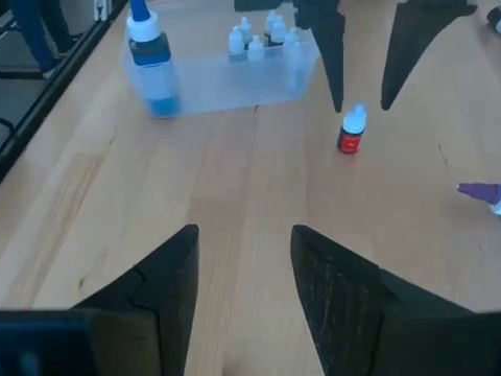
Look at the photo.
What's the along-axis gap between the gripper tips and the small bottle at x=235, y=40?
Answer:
About 29.5cm
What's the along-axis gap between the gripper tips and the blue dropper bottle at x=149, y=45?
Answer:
About 21.9cm
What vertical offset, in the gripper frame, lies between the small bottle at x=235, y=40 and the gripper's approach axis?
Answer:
Up: 7.5cm
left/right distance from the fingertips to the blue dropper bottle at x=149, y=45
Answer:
Left: 6.9cm
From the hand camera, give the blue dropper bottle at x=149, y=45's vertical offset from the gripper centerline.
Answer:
Up: 6.7cm
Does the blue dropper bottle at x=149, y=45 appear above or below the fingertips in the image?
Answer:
Above
